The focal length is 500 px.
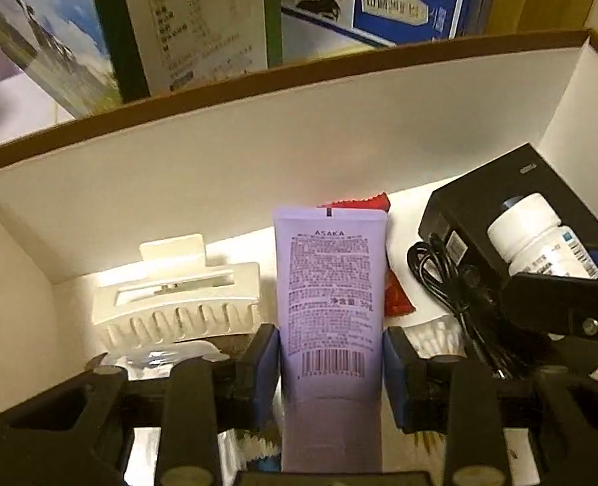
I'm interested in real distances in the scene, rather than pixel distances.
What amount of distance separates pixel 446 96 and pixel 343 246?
5.15 inches

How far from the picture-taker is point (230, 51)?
295 mm

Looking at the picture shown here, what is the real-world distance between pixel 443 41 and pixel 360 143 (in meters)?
0.069

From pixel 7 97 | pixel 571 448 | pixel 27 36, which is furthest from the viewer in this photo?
pixel 7 97

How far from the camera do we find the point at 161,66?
0.257 m

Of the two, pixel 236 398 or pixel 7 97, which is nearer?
pixel 236 398

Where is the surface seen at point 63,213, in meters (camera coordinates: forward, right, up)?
(0.231, -0.119, 0.013)

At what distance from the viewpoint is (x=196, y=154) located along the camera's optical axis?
0.228 meters

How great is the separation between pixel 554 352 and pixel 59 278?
27.3cm

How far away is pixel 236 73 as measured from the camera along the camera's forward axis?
0.311 m

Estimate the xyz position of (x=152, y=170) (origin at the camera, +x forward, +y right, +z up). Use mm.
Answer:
(227, -70, 33)

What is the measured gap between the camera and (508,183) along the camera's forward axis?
0.259 meters

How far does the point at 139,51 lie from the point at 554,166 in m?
0.271

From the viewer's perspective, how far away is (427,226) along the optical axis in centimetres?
27.5

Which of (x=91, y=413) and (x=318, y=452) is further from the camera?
(x=318, y=452)

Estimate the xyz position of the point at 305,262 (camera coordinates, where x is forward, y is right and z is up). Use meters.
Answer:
(0.157, 0.002, -0.006)

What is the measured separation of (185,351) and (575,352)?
0.184 metres

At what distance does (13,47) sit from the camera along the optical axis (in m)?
0.361

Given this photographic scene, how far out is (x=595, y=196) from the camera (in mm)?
273

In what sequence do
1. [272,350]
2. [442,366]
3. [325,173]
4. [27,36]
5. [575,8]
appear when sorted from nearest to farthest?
[442,366], [272,350], [325,173], [27,36], [575,8]

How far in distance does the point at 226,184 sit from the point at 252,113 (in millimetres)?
47

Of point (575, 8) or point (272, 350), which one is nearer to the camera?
point (272, 350)

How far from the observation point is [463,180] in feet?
0.859
